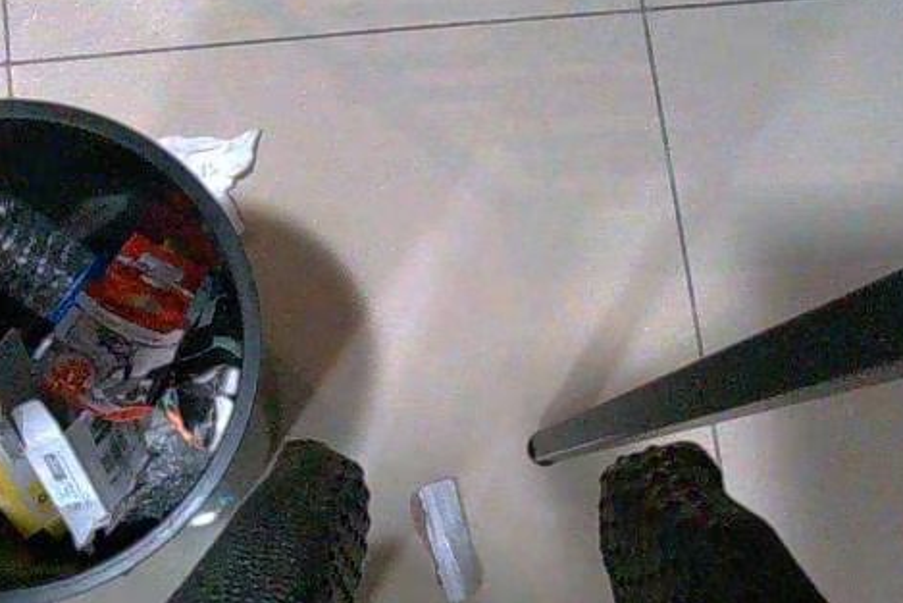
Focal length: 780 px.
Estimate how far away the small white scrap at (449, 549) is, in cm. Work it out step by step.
Actual size ~ 9.6 cm
Edge pixels: (431, 482), (463, 601)
Size in the image = sqrt((463 - 431)**2 + (601 - 482)**2) = 123 px
Distance = focal length * actual size / size in the image = 780 * 9.6 / 123 = 60.9 cm
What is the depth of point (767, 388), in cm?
24.0
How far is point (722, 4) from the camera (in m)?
0.667
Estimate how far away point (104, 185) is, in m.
0.460
